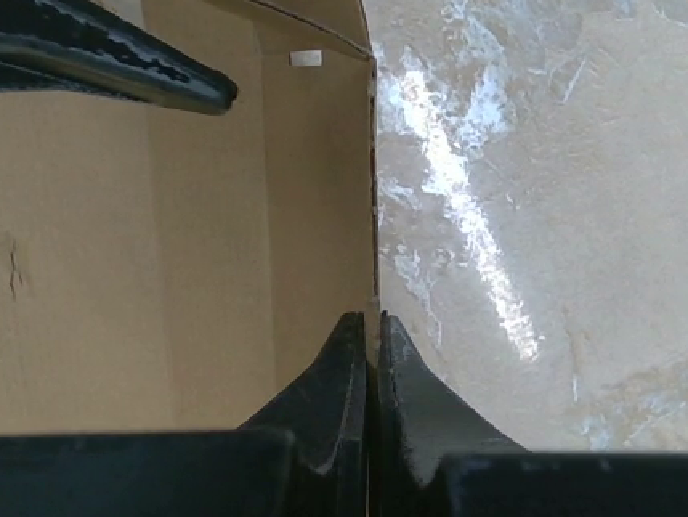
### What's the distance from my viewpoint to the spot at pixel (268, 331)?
~273 millimeters

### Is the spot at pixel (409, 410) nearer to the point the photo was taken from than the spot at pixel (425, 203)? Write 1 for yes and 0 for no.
1

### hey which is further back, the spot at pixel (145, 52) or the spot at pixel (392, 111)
the spot at pixel (392, 111)

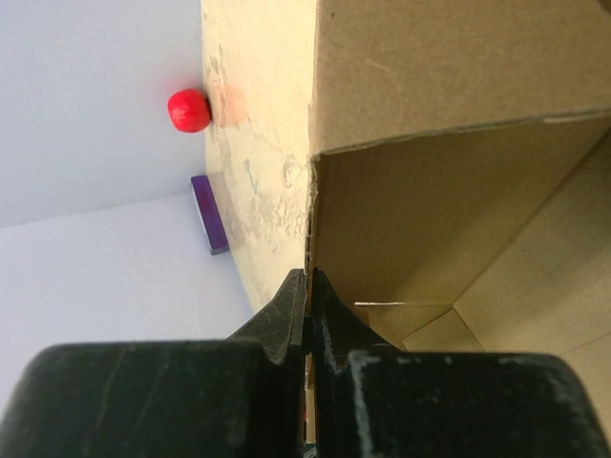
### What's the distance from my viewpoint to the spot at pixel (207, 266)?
~876 millimeters

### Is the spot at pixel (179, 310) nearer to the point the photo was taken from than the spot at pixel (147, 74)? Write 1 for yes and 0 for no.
0

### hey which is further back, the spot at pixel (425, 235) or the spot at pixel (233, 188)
the spot at pixel (233, 188)

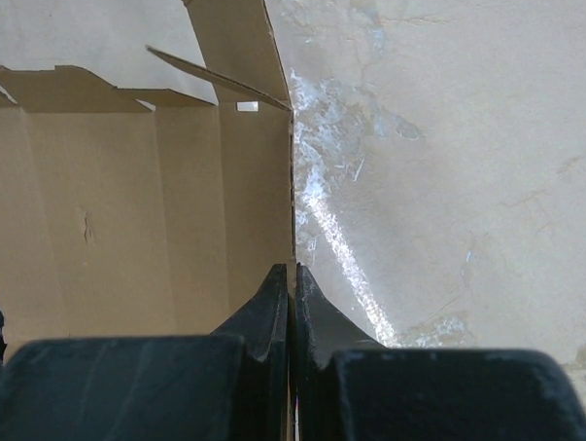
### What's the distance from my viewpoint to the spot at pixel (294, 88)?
~311 millimeters

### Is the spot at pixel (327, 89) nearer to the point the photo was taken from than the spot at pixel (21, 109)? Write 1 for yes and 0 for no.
0

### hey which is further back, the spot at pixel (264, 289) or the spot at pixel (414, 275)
the spot at pixel (414, 275)

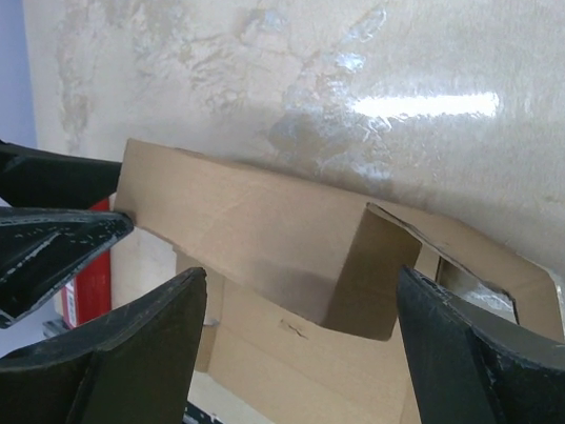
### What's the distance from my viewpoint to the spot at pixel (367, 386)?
~264 millimeters

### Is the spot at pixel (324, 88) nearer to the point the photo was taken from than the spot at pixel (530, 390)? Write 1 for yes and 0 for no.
0

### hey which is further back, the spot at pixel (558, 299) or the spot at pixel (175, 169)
the spot at pixel (175, 169)

